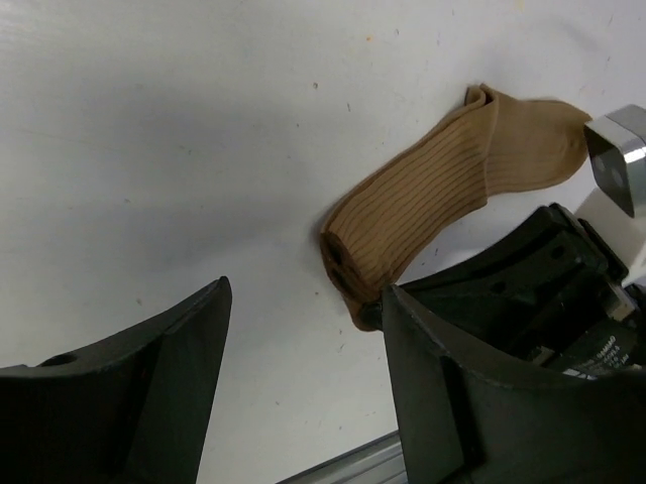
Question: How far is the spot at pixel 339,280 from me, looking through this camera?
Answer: 24.9 centimetres

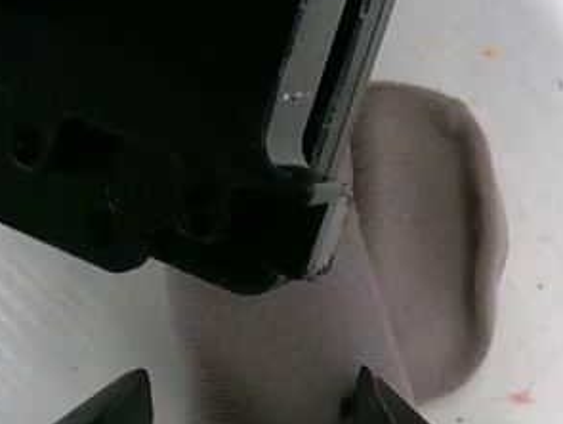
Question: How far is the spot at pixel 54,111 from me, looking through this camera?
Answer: 7.7 centimetres

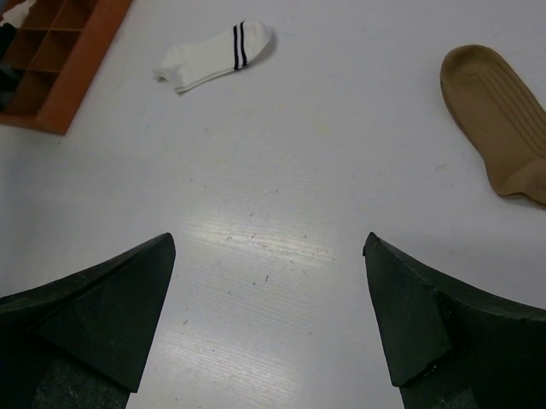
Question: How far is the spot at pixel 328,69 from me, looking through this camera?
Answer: 43.8 centimetres

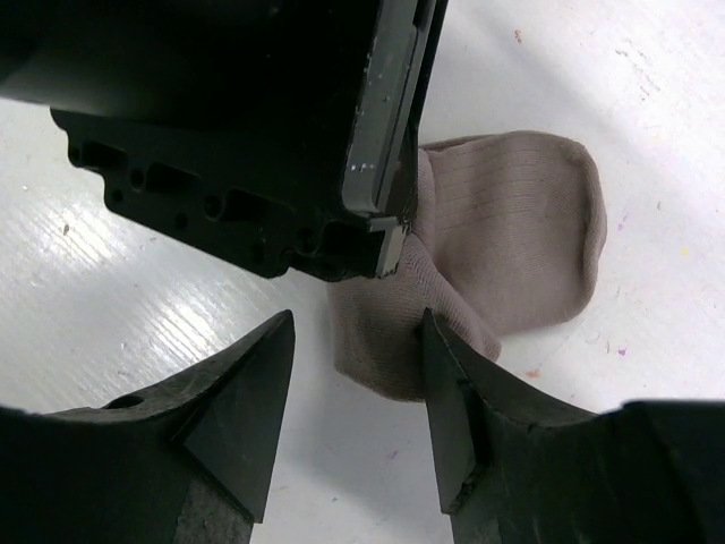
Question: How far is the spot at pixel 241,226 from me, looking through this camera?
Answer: 8.2 centimetres

